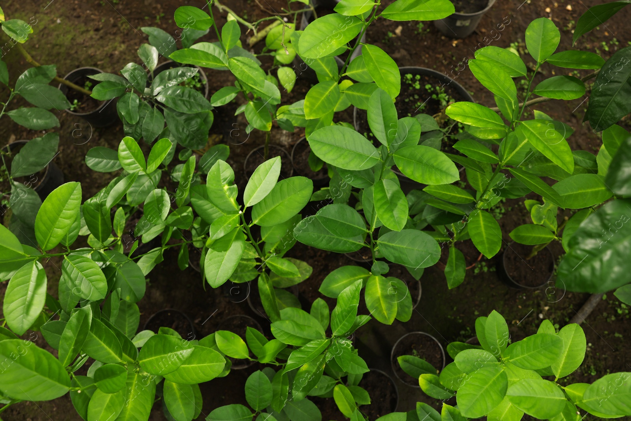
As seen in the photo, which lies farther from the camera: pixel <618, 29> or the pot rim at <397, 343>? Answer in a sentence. Pixel <618, 29> is further.
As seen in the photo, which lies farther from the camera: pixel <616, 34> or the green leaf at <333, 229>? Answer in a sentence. Pixel <616, 34> is further.
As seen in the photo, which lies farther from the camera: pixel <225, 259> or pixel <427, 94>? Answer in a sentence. Pixel <427, 94> is further.
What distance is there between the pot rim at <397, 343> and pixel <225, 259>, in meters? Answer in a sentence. My estimate is 0.563 metres.
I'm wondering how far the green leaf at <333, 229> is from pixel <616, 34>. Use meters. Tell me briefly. About 1.251 metres, straight-line.
